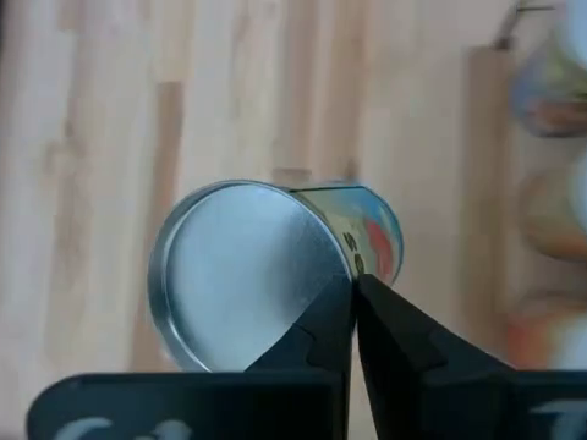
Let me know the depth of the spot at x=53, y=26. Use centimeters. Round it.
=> 44 cm.
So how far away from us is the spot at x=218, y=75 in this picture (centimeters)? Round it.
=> 39 cm.
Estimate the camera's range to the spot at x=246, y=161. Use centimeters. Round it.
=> 38 cm.
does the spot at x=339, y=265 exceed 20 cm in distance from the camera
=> No.
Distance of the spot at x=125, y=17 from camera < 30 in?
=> Yes.
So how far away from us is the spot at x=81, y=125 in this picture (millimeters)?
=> 419 mm.
